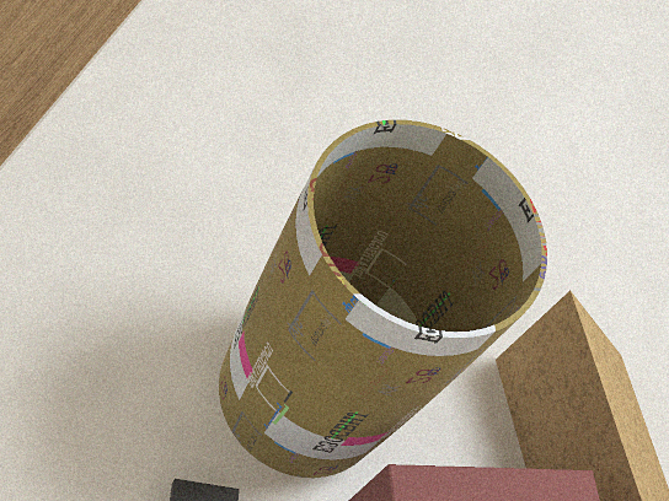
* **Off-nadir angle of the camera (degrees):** 36
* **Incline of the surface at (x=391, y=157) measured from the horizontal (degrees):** 90
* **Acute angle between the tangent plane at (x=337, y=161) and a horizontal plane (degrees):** 90
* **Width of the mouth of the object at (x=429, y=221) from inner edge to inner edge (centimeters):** 7.0
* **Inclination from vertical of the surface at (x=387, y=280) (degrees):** 2
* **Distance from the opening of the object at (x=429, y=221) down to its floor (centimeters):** 12.5
